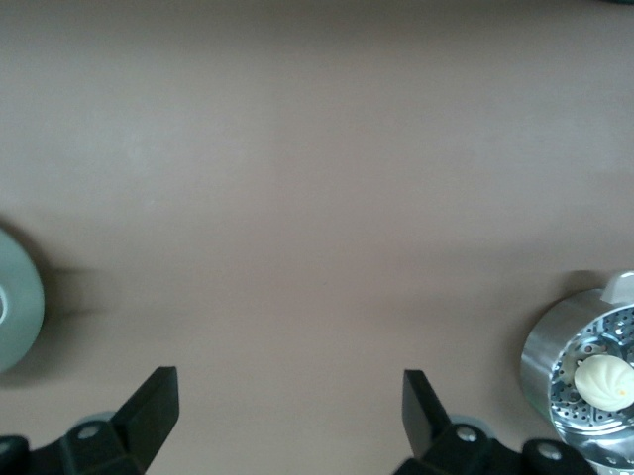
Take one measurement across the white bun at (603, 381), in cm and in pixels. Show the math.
Physical size ≈ 7.9 cm
Endpoints: (603, 355), (603, 410)
Apparent size = 410 − 355 = 55 px
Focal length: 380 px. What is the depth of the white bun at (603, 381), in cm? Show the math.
Distance from the camera = focal length × physical size ÷ apparent size = 380 × 7.9 ÷ 55 = 54.6 cm
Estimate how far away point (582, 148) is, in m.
0.54
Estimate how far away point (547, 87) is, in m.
0.53
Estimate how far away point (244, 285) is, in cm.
56.9
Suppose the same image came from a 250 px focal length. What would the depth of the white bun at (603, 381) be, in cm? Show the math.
Distance from the camera = focal length × physical size ÷ apparent size = 250 × 7.9 ÷ 55 = 35.9 cm
